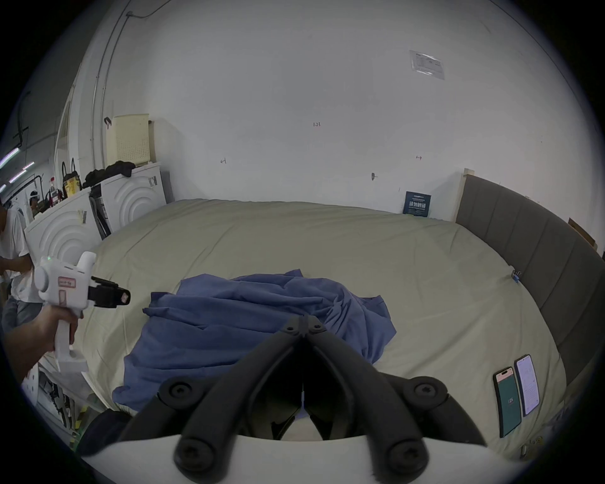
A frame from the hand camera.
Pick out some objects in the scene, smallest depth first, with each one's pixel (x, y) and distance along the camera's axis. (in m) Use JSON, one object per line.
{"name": "blue cloth", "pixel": [199, 331], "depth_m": 0.281}
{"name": "paper sign", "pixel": [416, 204], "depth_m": 0.961}

